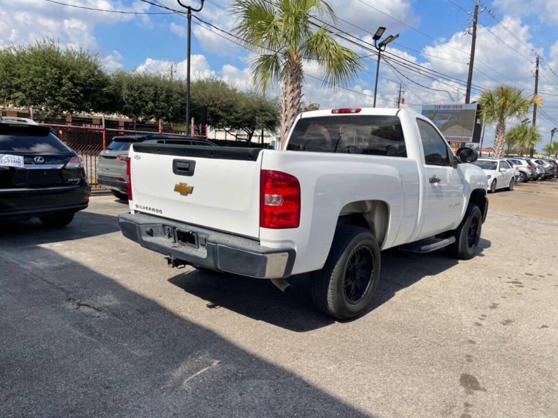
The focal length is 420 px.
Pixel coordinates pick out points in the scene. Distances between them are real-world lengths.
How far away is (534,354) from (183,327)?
2.85m

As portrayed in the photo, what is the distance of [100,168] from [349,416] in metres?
9.05

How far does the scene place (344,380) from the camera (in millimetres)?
2828

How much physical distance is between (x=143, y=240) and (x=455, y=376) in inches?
110

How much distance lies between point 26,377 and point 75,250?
3.23 m

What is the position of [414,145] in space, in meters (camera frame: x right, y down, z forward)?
(1.48, -0.70, 4.61)

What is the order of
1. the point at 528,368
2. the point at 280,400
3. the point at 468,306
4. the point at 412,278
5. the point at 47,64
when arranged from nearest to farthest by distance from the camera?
the point at 280,400
the point at 528,368
the point at 468,306
the point at 412,278
the point at 47,64

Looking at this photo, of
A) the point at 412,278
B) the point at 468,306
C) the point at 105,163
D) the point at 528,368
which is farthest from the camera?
the point at 105,163

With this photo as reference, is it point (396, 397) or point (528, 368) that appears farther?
point (528, 368)

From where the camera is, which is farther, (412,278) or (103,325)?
(412,278)

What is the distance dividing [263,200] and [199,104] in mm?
35356

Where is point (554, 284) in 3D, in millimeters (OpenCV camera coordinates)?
(3485, 960, 5312)

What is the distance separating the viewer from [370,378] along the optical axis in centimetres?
287

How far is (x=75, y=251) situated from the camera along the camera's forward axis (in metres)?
5.62

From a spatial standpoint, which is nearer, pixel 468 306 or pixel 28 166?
pixel 468 306

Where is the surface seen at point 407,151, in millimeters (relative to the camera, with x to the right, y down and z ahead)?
(1404, -630, 4574)

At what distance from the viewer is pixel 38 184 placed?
229 inches

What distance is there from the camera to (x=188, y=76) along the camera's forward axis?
49.0 feet

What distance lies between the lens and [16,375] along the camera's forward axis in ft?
8.79

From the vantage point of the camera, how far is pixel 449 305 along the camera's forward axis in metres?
4.36

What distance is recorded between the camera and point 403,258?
625 centimetres

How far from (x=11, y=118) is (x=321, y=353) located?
19.0ft

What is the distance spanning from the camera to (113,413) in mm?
2367
